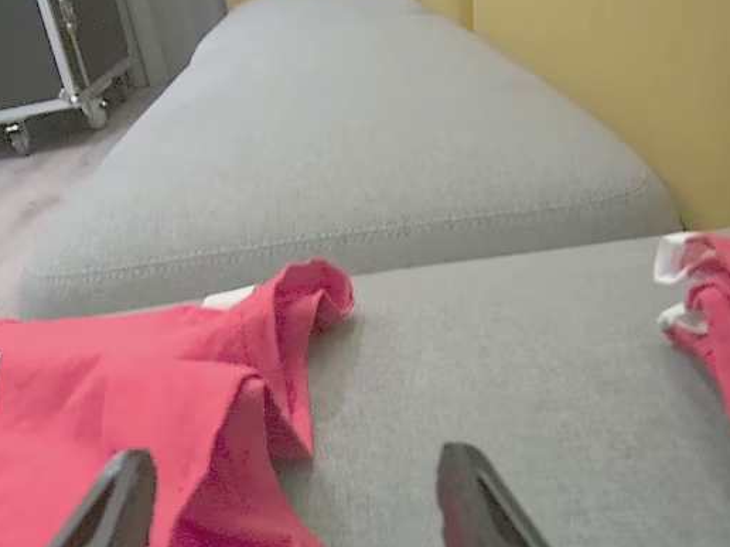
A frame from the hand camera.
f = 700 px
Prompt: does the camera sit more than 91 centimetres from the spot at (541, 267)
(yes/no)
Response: no

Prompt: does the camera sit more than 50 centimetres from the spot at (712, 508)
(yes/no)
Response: no

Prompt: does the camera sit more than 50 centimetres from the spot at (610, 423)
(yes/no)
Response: no

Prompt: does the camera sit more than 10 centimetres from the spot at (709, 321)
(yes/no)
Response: yes

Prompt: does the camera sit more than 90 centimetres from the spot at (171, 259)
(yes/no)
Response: no

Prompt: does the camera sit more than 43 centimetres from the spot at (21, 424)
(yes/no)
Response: no

